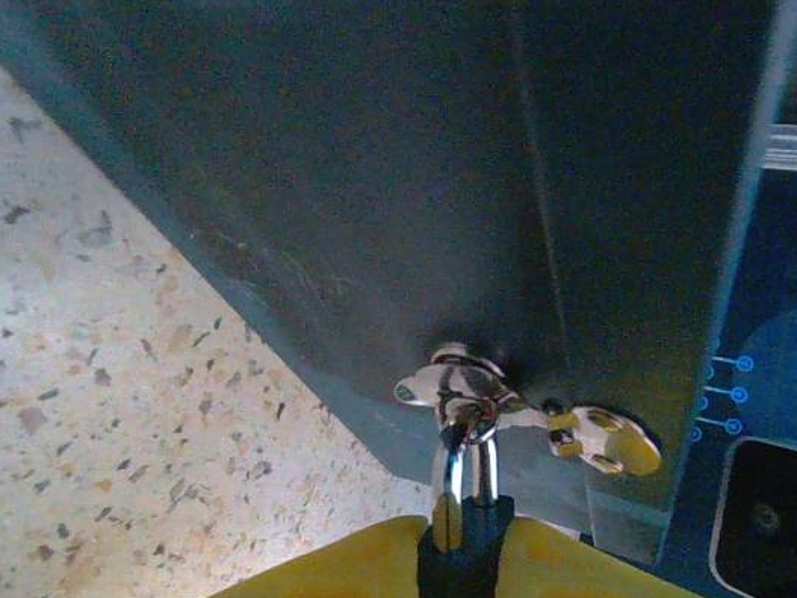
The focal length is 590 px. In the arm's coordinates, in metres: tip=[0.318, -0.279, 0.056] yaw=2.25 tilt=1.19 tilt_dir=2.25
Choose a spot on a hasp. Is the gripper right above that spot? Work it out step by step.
Hasp: at (458, 379)
Where the gripper would land: (235, 479)
Gap right in the image ≈ 0.002 m
Gap up in the image ≈ 0.031 m
Image right, in the arm's axes = (cos(yaw), sin(yaw)) = (cos(2.25), sin(2.25)) = (-0.628, 0.778)
Image up, in the arm's axes = (-sin(yaw), cos(yaw)) = (-0.778, -0.628)
Move = gap right × image right + gap up × image up = 0.002 × (-0.628, 0.778) + 0.031 × (-0.778, -0.628) = (-0.025, -0.018) m
Goal = tip + move = (0.318, -0.279) + (-0.025, -0.018) = (0.293, -0.297) m
Distance to move = √((-0.025)² + (-0.018)²) = 0.031 m
Lined up (within 0.02 m)? 0.031 ≥ 0.02, so no
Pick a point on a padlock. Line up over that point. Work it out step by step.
Padlock: at (454, 503)
Where the gripper would land: (235, 479)
Gap right in the image ≈ -0.008 m, ignoring height (the point only appears right of the landing spot because of the viewpoint)
Gap up in the image ≈ 0.018 m, ignoring height (the point only appears below the landing spot because of the viewpoint)
Image right, in the arm's axes = (cos(yaw), sin(yaw)) = (cos(2.25), sin(2.25)) = (-0.628, 0.778)
Image up, in the arm's axes = (-sin(yaw), cos(yaw)) = (-0.778, -0.628)
Move = gap right × image right + gap up × image up = -0.008 × (-0.628, 0.778) + 0.018 × (-0.778, -0.628) = (-0.009, -0.018) m
Goal = tip + move = (0.318, -0.279) + (-0.009, -0.018) = (0.309, -0.297) m
Distance to move = √((-0.009)² + (-0.018)²) = 0.02012 m
Lined up before the move (within 0.02 m)? 0.02012 ≥ 0.02, so no
